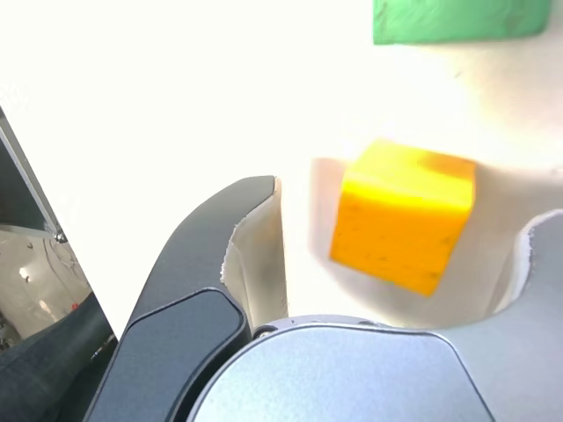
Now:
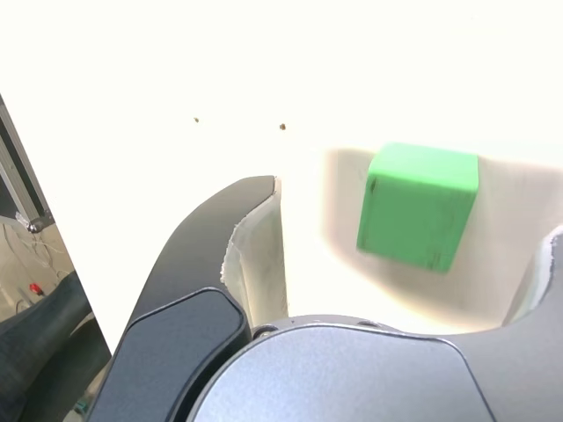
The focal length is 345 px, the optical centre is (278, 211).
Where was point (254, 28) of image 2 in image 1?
out of view
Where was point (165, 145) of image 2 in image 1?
[122, 34]
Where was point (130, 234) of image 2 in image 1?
[108, 180]
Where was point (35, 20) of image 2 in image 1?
out of view
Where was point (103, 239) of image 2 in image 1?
[84, 196]
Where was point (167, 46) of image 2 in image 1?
out of view
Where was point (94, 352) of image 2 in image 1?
hidden
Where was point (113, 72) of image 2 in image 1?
out of view
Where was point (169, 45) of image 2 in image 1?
out of view
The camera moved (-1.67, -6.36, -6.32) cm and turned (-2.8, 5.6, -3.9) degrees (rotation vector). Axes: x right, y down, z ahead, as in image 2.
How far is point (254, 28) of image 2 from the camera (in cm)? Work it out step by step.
In image 1: out of view, so can't triangulate
Estimated depth ≈ 16.6 cm
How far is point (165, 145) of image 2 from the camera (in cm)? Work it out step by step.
In image 1: (122, 34)
Lens distortion: small
Without the rotation = (122, 34) rotated by (2.8, -5.6, 3.9) degrees = (88, -10)
Shift in y = -10 - 145 = -155 px
Pixels from centre = -10 - 211 = -221 px
Depth = (focal length * move down - pixels from centre * move ahead) / shift = (345 * (-6.36) - (-221) * (-6.32)) / (-155) = (-2194.2 - 1396.72) / (-155) = -3590.92 / (-155) = 23.2 cm
